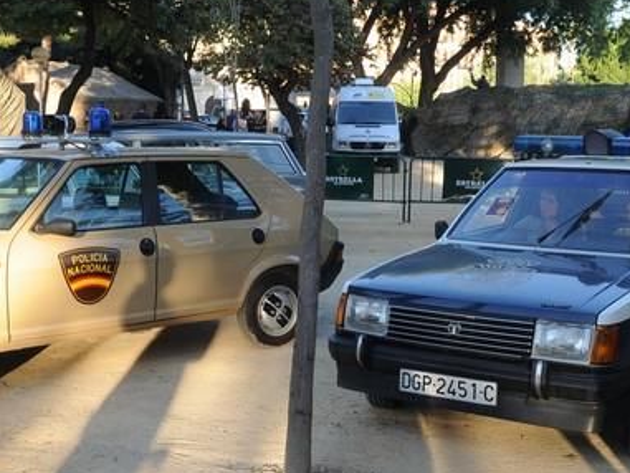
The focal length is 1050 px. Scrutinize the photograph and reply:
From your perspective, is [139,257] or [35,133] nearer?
[139,257]

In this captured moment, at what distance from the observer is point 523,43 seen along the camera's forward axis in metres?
40.1

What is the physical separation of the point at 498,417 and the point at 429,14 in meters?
34.1

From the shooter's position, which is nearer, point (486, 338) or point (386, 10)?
point (486, 338)

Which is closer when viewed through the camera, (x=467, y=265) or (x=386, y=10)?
(x=467, y=265)

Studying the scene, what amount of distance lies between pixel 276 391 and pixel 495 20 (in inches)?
1304

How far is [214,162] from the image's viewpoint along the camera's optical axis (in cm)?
790

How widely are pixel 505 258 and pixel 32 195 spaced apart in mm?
3131

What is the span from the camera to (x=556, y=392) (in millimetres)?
5213

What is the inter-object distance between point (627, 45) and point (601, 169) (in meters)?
38.0

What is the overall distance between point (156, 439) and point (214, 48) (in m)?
25.6

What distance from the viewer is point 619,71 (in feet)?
223

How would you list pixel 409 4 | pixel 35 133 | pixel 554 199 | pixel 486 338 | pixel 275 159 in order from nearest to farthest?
pixel 486 338
pixel 554 199
pixel 35 133
pixel 275 159
pixel 409 4

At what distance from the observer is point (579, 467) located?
18.3ft

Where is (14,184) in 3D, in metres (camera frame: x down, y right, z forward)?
(-0.36, -2.08, 7.21)

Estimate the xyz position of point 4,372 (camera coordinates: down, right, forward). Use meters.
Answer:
(0.97, -2.22, 7.41)

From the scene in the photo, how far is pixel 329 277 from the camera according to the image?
8.66 metres

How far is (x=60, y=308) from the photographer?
22.6 ft

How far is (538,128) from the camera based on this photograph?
117 feet

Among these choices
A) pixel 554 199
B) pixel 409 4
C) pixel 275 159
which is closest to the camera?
pixel 554 199

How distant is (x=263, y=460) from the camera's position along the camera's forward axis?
565cm

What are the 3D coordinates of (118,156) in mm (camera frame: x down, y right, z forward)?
(-559, -1378, 7344)

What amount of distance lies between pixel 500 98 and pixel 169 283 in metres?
31.1
